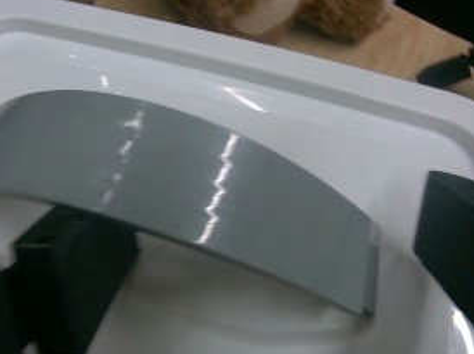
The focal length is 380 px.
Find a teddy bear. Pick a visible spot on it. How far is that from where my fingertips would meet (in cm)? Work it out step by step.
Where the fingertips would meet: at (274, 204), depth ≈ 11.4 cm
Teddy bear: at (243, 4), depth ≈ 23.8 cm
Ahead = object depth − fingertip depth = 23.8 − 11.4 = 12.4 cm
Right of the fingertips ≈ -0.9 cm
Down from the fingertips ≈ -11.9 cm
Distance = √(ahead² + right² + down²) = √(12.4² + (-0.9)² + (-11.9)²) = 17.2 cm
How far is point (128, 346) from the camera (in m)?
0.093
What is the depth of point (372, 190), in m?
0.136
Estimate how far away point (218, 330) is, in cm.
9.7
